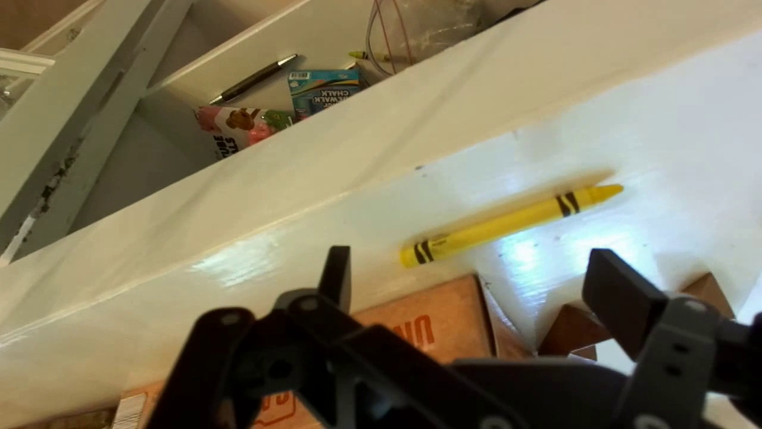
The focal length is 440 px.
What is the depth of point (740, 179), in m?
0.172
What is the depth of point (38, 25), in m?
1.149
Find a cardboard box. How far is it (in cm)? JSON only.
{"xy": [429, 322], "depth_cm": 20.3}
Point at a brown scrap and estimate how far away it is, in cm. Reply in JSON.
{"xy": [569, 327], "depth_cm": 24.4}
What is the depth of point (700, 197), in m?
0.179
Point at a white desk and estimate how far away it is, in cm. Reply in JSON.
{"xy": [357, 217], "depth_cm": 17.3}
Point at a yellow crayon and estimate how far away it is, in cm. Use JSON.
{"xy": [506, 228], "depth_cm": 17.6}
